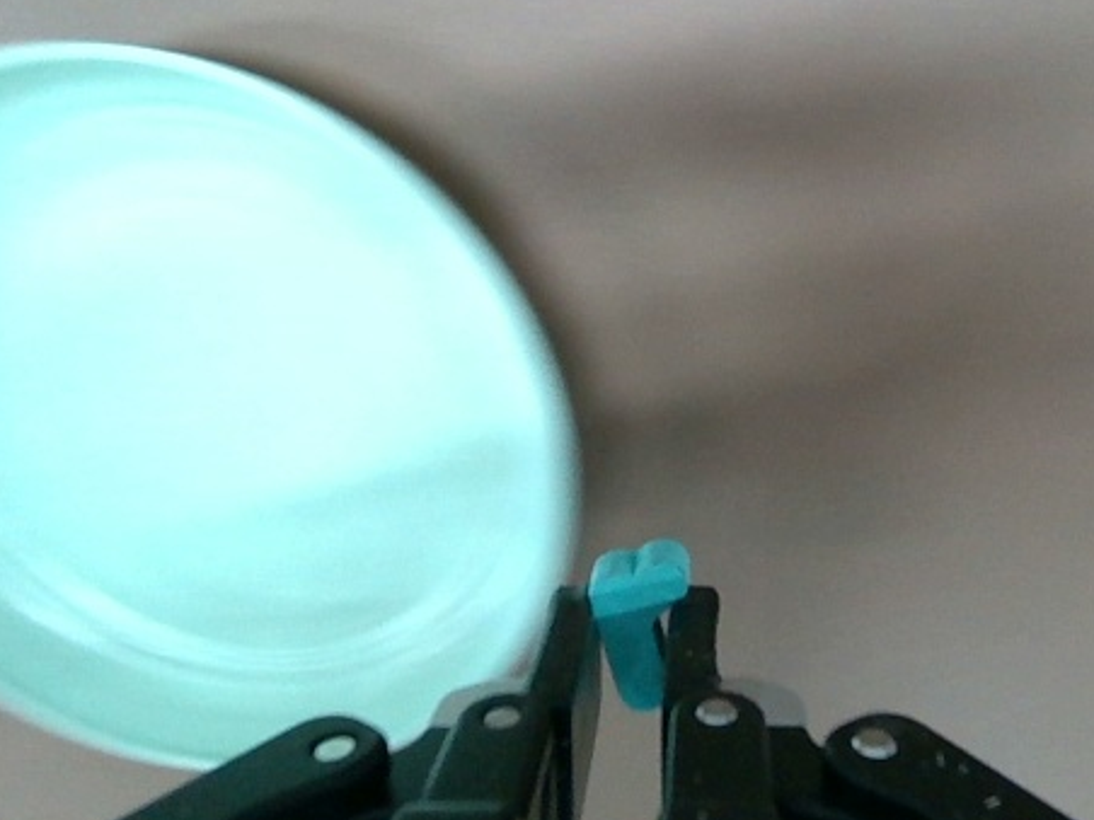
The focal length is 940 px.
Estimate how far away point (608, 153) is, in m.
0.222
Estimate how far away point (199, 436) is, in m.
0.246
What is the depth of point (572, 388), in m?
0.243
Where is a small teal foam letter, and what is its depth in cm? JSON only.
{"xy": [637, 615], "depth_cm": 15.3}
